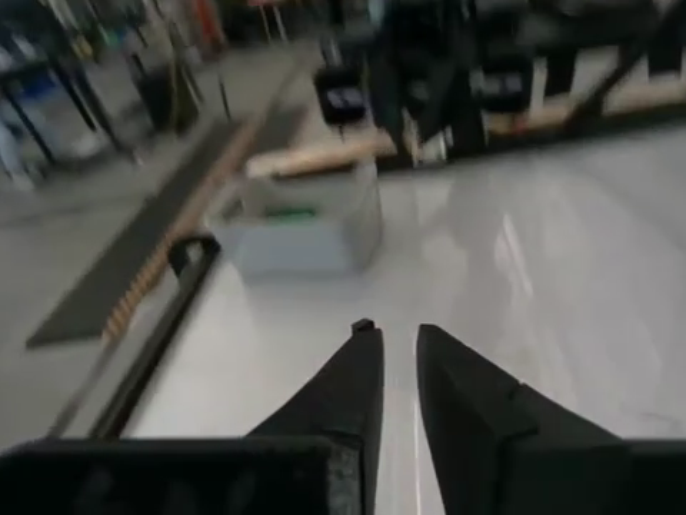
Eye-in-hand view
Tell me which of the spot at pixel [643, 447] and the spot at pixel [323, 269] is more distant from the lens.
the spot at pixel [323, 269]
Looking at this photo, what's the depth of the spot at pixel [72, 495]? (in m) A rough figure will do.
0.04 metres
Which is closer: the spot at pixel [0, 49], the spot at pixel [633, 47]?
the spot at pixel [633, 47]
